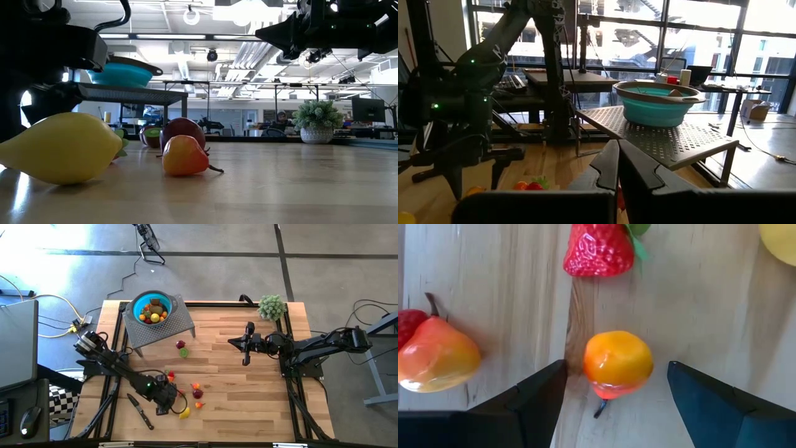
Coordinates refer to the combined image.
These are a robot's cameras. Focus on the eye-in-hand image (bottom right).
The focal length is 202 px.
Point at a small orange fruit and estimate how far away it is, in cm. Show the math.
Location: (618, 363)
Edge pixels: (587, 378), (652, 362)
Apparent size = √((652 − 587)² + (378 − 362)²) = 67 px
Physical size ≈ 2.9 cm
Distance from the camera = focal length × physical size / apparent size = 202 × 2.9 / 67 = 8.7 cm
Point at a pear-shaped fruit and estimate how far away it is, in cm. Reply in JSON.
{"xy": [436, 359], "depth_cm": 8.0}
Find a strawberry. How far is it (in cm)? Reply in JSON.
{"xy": [599, 251], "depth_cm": 7.5}
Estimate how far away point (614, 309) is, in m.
0.105
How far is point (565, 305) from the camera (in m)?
0.104
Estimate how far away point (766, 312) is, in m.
0.106
